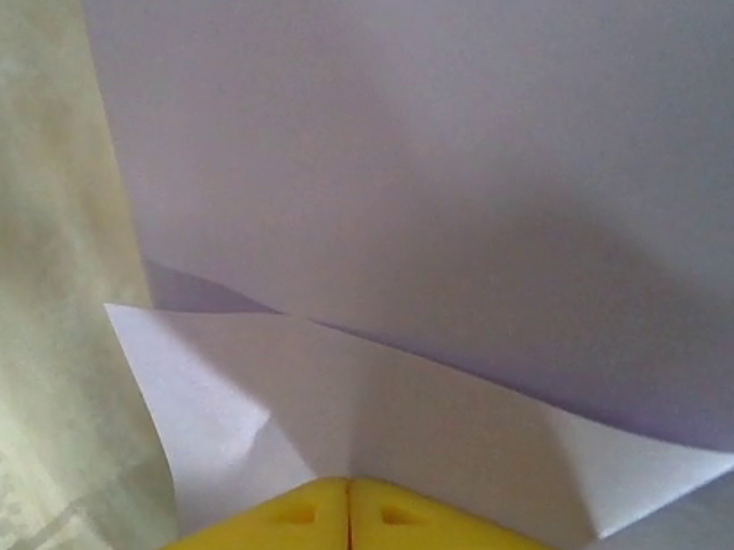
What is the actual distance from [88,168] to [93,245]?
1.6cm

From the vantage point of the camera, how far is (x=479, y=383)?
2.84 inches

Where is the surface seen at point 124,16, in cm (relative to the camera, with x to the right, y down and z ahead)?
(-3.6, -3.9, 10.2)

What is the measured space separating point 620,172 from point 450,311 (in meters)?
0.023

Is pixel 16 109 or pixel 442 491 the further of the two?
pixel 16 109

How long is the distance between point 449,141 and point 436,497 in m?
0.041

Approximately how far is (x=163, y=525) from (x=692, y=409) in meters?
0.124

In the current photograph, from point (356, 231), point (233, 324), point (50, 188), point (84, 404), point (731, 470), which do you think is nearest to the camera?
point (731, 470)

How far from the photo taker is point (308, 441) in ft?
0.319

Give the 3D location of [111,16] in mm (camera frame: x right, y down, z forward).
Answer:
(-39, -40, 104)

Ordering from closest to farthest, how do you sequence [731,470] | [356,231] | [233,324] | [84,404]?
1. [731,470]
2. [356,231]
3. [233,324]
4. [84,404]

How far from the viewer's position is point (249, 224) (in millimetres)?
94

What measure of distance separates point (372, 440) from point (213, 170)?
0.042m

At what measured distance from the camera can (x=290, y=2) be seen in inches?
3.01

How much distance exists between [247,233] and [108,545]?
0.129 metres

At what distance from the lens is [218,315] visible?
0.333ft

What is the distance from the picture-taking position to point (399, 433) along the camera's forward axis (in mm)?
83

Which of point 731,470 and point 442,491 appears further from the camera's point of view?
point 442,491

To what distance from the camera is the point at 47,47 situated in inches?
4.87

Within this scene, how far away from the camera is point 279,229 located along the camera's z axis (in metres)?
0.089

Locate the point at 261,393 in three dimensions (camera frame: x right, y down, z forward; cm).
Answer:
(-1.5, 1.7, 10.1)

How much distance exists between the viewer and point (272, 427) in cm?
10.2

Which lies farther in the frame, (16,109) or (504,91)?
(16,109)
